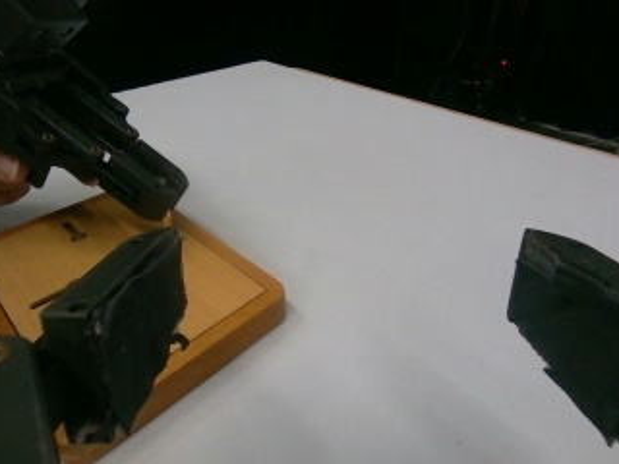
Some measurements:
Please tell me the depth of point (465, 57) as seen from the camera. Use centimetres.
Close to 144.9 cm.
What's the depth to point (178, 219) in centimetres?
27.7 cm, roughly.
Give me the depth of point (345, 269). Use centimetres.
Estimated at 26.8 cm.
Need depth of point (509, 414) from the camera. Use centimetres.
About 18.5 cm from the camera.
Is point (382, 128) further away from the camera than point (161, 192)?
Yes.
How far from the camera would you say point (265, 242) is in centimetres?
It's 29.1 cm away.
